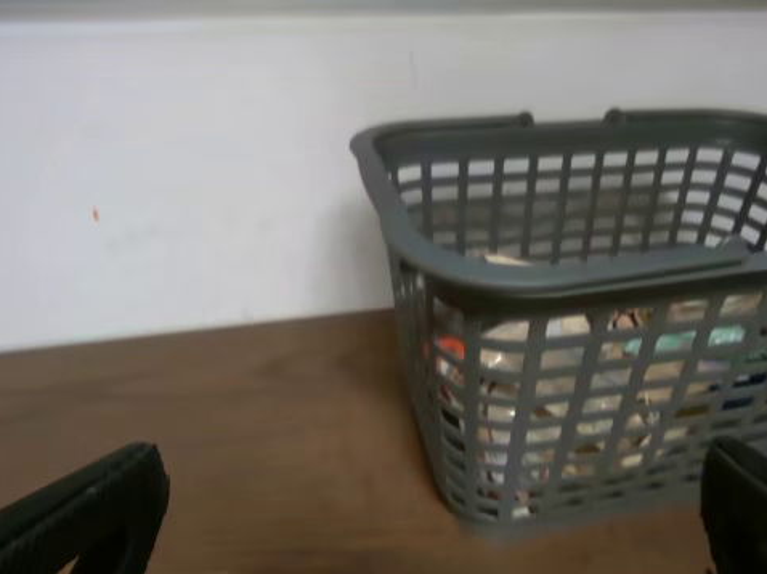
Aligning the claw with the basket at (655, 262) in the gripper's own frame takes 11.9 cm to the right and 2.7 cm down.
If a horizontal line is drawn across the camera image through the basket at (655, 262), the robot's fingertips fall below it.
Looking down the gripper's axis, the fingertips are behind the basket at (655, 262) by 16.2 cm.
